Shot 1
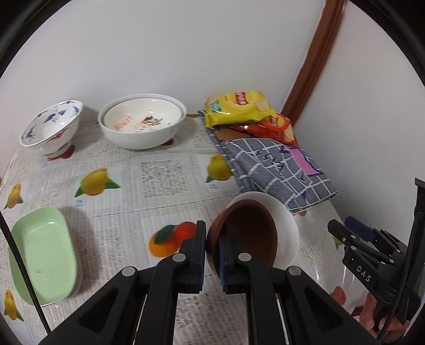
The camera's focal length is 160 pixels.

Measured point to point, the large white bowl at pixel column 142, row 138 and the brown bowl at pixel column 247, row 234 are 23 cm apart.
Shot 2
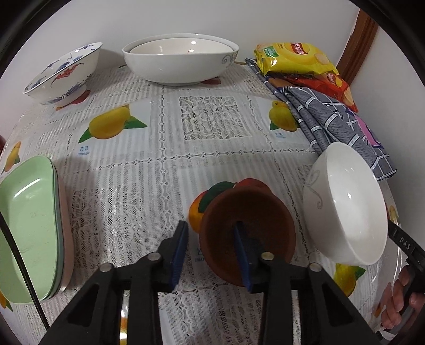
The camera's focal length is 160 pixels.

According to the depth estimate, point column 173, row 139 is 17 cm from the camera.
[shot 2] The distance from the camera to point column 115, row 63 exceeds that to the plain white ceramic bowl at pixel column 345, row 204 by 10 cm.
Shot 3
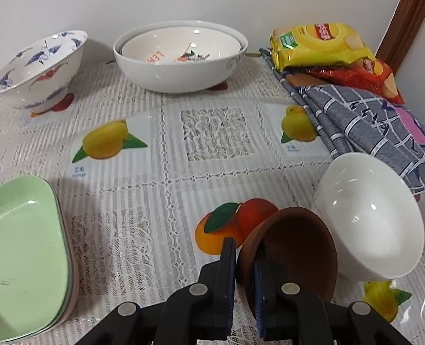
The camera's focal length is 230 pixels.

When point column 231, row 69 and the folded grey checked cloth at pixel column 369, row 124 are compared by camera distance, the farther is point column 231, row 69.
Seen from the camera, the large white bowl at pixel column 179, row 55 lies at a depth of 36 cm.
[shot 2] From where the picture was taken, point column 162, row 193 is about 14 cm away.
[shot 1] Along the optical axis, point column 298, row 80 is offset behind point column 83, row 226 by 26 cm.
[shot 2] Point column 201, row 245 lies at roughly 10 cm from the camera.
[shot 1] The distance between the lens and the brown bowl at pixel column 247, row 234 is 14 cm.
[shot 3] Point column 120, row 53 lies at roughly 28 cm from the camera.
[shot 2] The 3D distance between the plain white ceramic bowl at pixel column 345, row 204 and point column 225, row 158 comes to 16 cm.
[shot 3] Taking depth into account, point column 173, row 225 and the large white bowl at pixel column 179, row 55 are 30 cm apart.
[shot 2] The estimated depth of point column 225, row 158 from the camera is 16 cm.
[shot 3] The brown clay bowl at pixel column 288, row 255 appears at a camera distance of 13 cm.
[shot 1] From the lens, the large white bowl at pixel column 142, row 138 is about 26 cm away.
